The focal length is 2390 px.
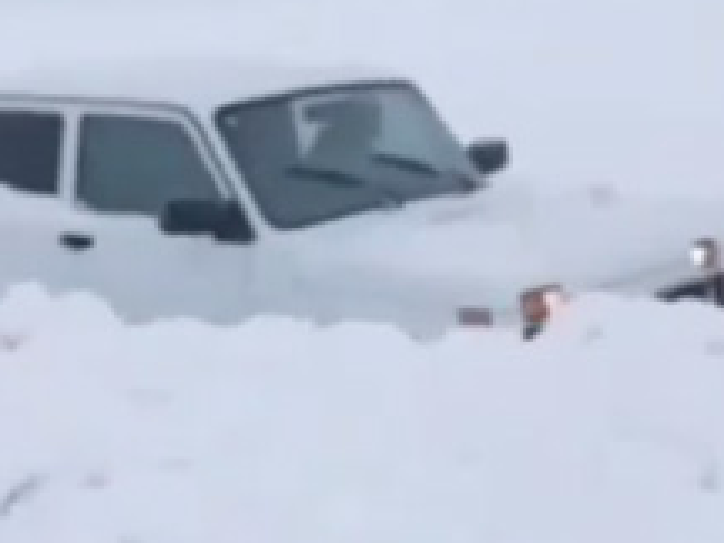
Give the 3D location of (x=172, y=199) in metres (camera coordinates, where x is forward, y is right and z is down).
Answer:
(9.68, -0.77, -0.29)

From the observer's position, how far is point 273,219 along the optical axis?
9.49m

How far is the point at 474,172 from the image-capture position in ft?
34.6

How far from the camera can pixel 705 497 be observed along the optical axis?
6.09 meters

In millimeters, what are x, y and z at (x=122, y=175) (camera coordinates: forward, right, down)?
(10075, -1014, -404)

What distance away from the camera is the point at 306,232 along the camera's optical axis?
9.41 meters

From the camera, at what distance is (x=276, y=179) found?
31.9 feet

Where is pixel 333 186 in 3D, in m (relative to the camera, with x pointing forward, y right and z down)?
(9.82, -0.12, -0.35)

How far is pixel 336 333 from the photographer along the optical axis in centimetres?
769

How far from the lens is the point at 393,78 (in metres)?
10.8

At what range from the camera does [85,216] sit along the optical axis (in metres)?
10.0

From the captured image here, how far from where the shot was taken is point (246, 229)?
9.42 meters
